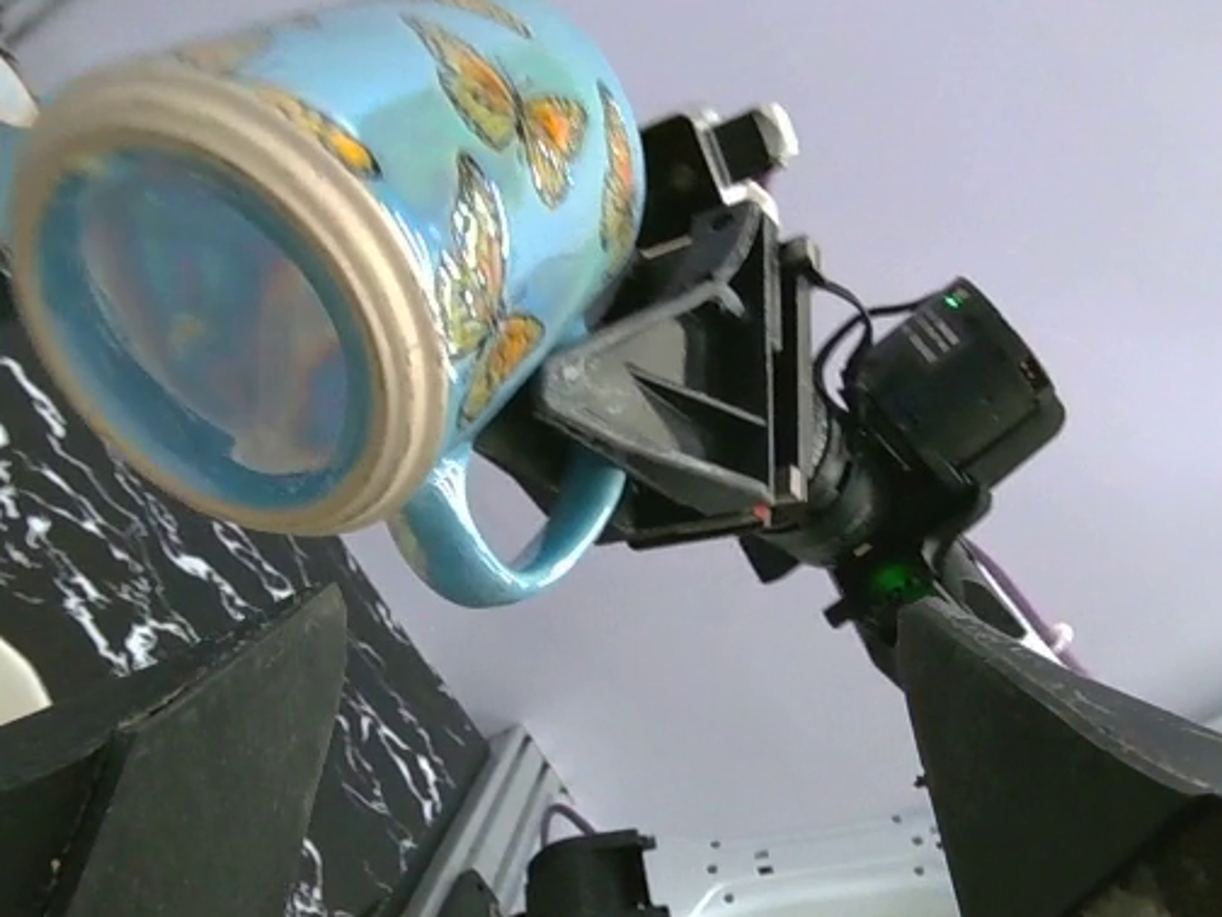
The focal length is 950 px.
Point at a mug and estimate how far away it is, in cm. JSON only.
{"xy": [306, 238], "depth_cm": 13.3}
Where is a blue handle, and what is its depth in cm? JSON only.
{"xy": [442, 542], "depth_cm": 19.5}
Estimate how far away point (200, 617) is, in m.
0.558
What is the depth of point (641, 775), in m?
0.873
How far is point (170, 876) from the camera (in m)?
0.092
